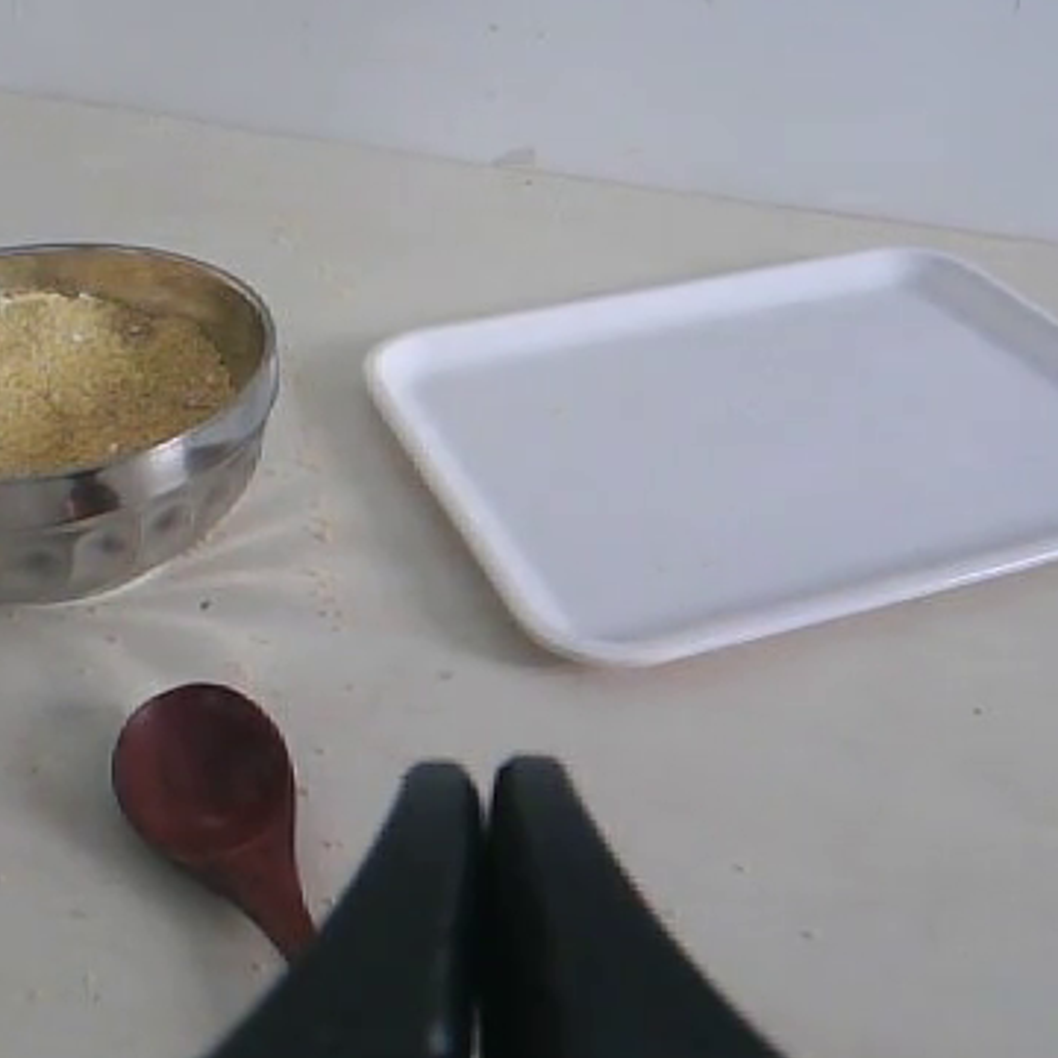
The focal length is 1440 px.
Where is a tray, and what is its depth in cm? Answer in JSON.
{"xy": [700, 465], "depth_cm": 48.5}
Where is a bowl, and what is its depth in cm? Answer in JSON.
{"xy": [74, 536], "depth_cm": 37.4}
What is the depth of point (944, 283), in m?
0.594
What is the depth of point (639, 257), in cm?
62.3
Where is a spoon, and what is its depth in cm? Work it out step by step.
Position in the image: (204, 789)
Opposite edges: (187, 868), (287, 749)
Apparent size = √((287 − 187)² + (868 − 749)²) = 155 px
Real size ≈ 4.0 cm
Distance = focal length × real size / apparent size = 1440 × 4.0 / 155 = 37.2 cm
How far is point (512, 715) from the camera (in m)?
0.387
